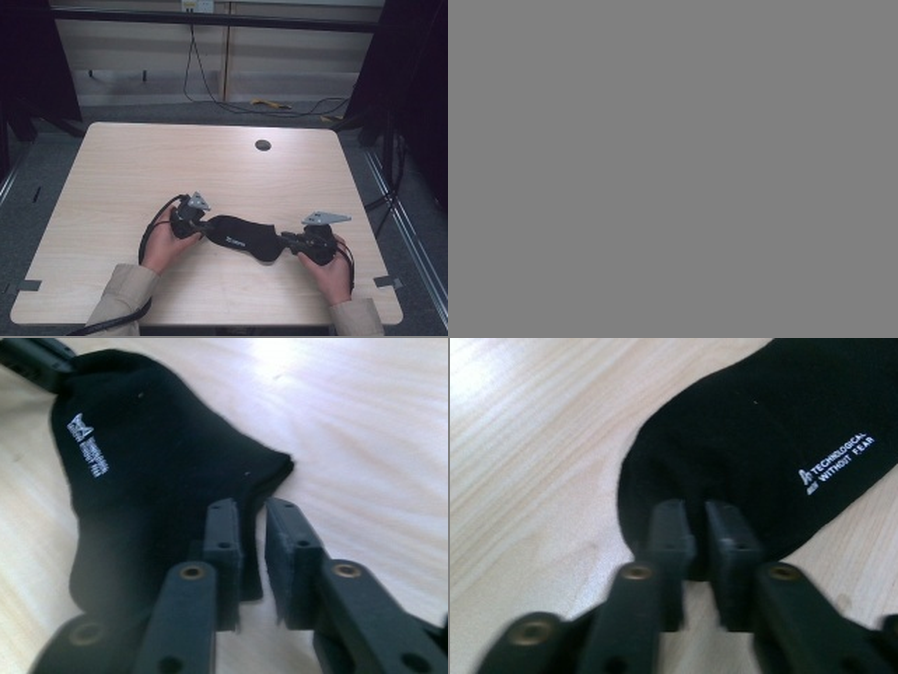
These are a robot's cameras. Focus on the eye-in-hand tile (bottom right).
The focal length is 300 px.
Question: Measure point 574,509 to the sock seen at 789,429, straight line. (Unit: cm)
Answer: 9.2 centimeters.

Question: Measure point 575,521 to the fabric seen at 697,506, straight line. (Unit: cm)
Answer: 5.0 centimeters.

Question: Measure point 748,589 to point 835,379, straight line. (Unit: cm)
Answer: 11.5 centimeters.

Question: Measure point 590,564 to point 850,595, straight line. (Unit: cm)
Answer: 9.8 centimeters.

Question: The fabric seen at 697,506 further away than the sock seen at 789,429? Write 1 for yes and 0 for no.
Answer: 0

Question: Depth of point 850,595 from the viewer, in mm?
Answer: 116 millimeters.

